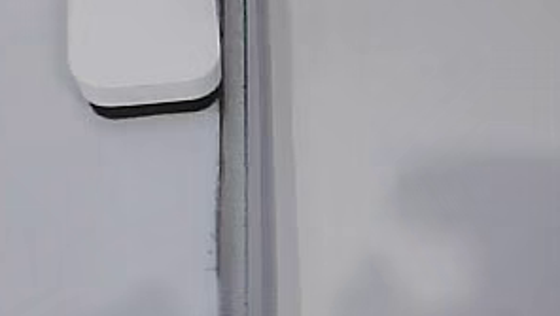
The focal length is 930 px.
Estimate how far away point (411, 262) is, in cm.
37.0
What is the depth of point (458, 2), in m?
0.468
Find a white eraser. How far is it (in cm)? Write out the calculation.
Location: (144, 44)
Edge pixels: (69, 2), (216, 2)
Size in pixels = 216 - 69 = 147 px
Physical size: about 6.4 cm
Distance from the camera = focal length * physical size / size in pixels = 930 * 6.4 / 147 = 40.5 cm
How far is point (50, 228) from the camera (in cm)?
36.7
